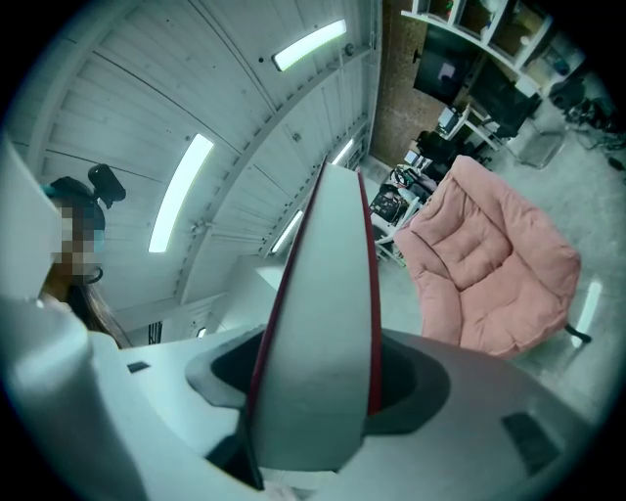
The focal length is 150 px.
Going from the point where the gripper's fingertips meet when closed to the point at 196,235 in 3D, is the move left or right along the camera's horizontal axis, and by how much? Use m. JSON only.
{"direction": "left", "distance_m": 1.645}

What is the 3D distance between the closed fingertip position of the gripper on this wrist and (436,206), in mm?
874

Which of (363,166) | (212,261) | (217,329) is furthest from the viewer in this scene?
(363,166)

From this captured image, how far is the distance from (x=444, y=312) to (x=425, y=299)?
0.389 ft

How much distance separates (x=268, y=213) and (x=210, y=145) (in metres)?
2.068

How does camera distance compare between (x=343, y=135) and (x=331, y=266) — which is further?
(x=343, y=135)

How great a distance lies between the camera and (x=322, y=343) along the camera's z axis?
0.073 m

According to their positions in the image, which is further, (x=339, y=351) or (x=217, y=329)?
(x=217, y=329)

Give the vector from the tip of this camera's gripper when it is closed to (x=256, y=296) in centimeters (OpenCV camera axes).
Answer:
(-116.3, 86.5, 273.9)

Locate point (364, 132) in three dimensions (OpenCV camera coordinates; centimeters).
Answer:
(149.4, -353.2, 349.2)

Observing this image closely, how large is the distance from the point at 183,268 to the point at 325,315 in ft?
8.751

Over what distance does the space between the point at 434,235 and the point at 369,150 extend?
502.3 centimetres

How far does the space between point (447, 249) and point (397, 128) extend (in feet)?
12.722

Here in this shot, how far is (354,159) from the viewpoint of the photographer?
167.25 inches

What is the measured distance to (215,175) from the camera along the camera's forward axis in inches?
58.17

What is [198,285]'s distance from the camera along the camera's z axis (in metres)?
2.305

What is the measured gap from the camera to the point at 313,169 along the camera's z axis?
127.65 inches

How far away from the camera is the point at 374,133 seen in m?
3.380

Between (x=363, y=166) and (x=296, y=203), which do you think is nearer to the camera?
(x=296, y=203)

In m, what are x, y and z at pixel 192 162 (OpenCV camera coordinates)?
(-0.993, -0.733, 0.886)

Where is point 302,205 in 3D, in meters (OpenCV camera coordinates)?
(-0.295, -1.265, 3.881)

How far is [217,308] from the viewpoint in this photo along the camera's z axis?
10.005 ft

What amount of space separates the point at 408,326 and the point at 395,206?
53.14 inches

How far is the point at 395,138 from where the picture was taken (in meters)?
2.990

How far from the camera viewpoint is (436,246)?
2.177 ft

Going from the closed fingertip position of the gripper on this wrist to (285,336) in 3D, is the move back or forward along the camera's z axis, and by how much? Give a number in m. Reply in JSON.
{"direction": "back", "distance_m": 0.032}

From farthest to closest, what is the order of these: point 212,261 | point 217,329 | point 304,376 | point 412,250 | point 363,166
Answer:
point 363,166 > point 217,329 > point 212,261 > point 412,250 > point 304,376
